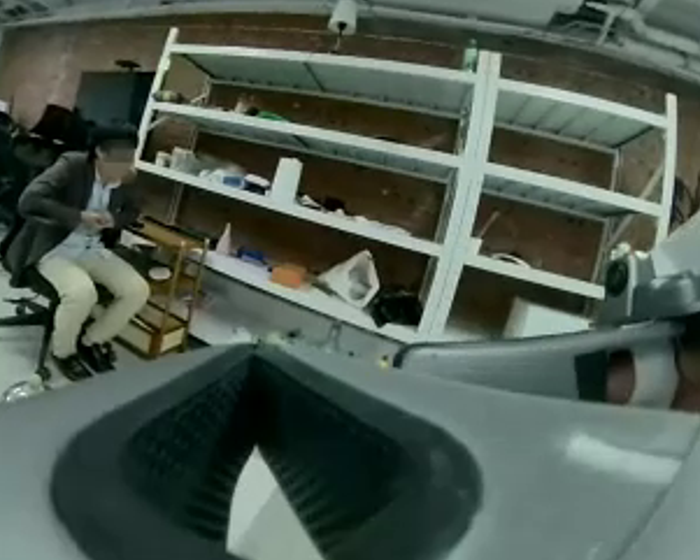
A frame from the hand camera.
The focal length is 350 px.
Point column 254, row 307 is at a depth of 2.48 m.
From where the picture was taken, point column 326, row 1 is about 2.04 m away.
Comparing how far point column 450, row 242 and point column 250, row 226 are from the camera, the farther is point column 250, row 226.
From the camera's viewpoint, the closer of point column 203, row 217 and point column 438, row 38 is point column 438, row 38.
